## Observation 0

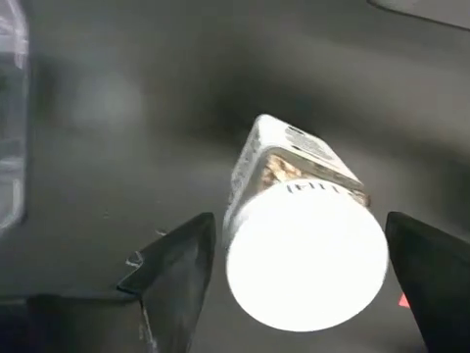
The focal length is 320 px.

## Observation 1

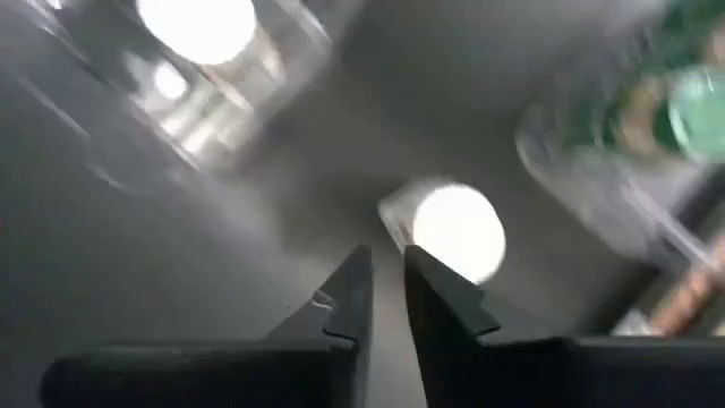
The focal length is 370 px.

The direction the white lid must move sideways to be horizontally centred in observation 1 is right.
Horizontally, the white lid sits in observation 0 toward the right.
